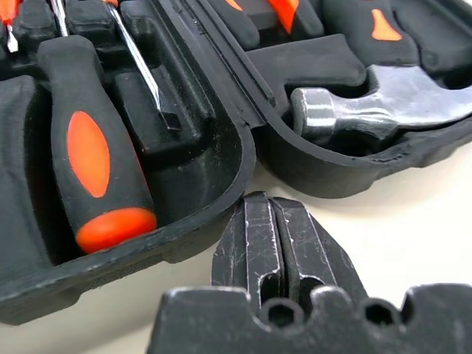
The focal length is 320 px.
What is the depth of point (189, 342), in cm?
4.6
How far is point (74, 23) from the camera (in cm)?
13.6
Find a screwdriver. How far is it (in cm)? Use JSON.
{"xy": [100, 180], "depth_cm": 9.8}
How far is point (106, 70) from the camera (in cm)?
14.1
